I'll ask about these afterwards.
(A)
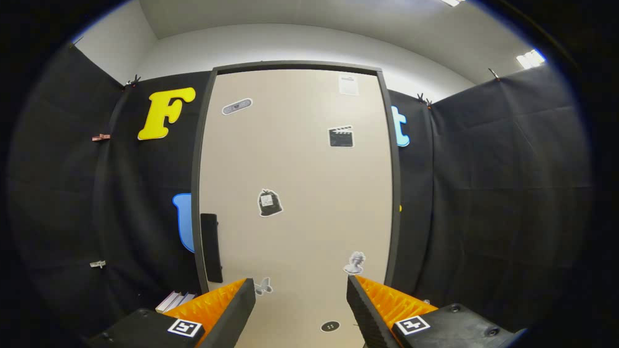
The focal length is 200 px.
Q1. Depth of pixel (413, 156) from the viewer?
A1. 37.8 inches

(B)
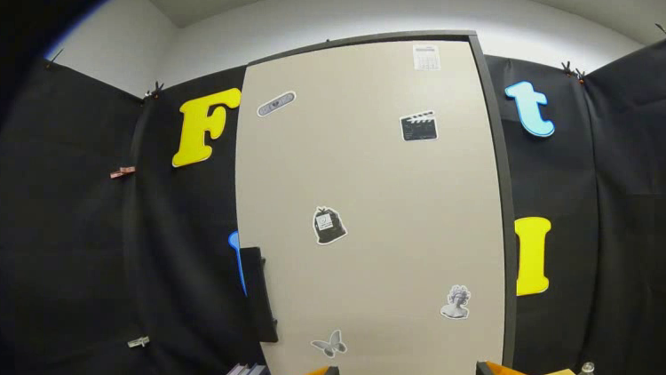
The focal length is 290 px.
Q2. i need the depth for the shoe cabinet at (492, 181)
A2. 13.3 inches

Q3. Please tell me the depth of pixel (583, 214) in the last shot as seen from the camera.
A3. 31.4 inches

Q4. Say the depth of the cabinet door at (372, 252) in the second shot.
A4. 14.0 inches

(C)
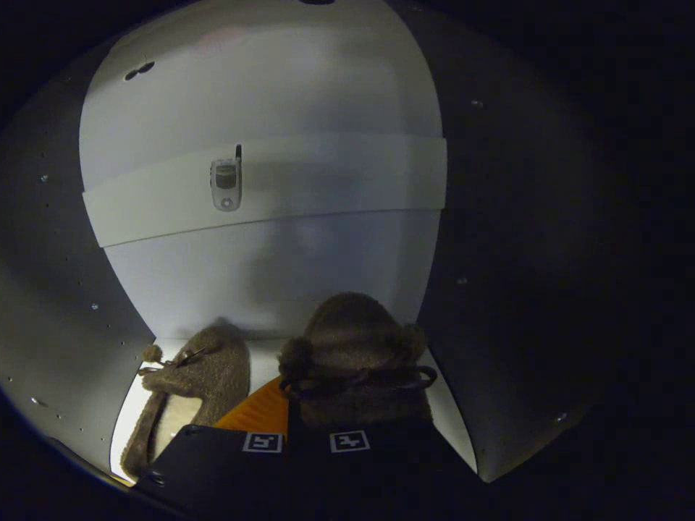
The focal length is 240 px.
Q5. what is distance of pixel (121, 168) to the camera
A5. 4.8 inches

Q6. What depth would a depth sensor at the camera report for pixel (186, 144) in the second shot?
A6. 38.6 inches

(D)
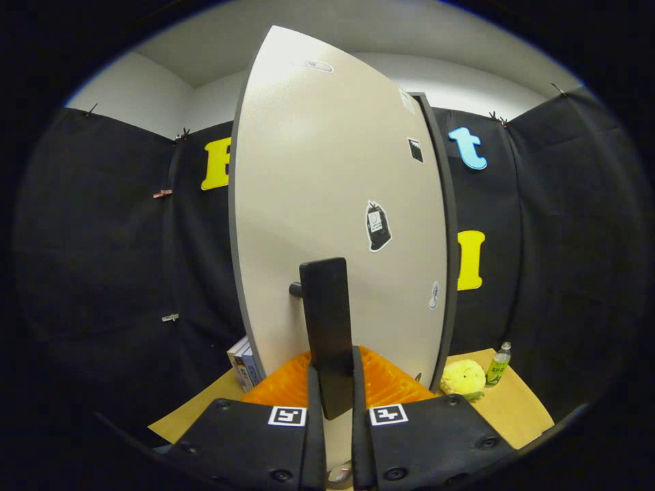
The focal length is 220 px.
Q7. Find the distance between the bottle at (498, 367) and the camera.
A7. 17.8 inches

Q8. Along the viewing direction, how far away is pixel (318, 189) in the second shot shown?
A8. 15.1 inches

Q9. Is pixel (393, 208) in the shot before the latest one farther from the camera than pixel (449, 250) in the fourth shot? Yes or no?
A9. no

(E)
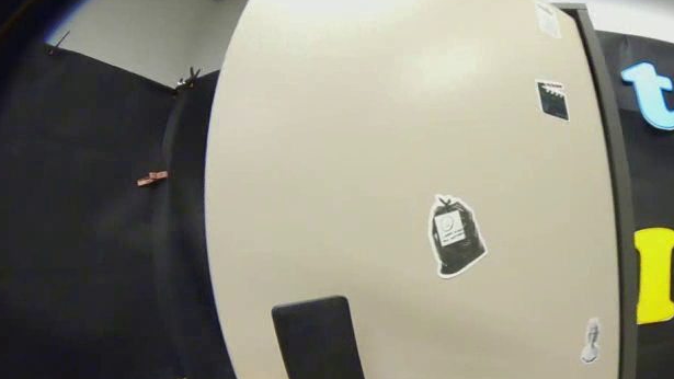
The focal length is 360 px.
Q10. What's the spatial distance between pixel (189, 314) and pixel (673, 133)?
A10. 62.6 inches

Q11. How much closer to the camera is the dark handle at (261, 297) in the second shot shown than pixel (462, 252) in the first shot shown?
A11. 14.4 inches

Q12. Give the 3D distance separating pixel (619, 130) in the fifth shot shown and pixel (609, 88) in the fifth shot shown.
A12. 2.6 inches

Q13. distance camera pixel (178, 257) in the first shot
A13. 27.6 inches

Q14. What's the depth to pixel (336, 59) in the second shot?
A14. 16.5 inches

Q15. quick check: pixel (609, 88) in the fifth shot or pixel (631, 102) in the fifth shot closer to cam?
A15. pixel (609, 88) in the fifth shot

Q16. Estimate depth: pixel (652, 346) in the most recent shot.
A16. 24.4 inches

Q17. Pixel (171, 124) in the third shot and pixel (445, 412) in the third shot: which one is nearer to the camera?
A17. pixel (171, 124) in the third shot

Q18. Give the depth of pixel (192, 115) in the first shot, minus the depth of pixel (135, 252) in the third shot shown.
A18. 26.3 inches

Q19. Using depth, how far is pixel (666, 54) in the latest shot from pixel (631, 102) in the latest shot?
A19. 13.4 inches

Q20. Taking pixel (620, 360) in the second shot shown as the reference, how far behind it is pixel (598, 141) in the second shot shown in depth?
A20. 13.5 inches

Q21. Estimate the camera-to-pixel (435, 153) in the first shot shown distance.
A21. 39.0 inches

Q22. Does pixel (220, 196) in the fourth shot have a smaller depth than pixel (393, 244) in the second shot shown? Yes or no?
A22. no

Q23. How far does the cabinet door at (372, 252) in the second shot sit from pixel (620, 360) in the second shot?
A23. 45.6 inches

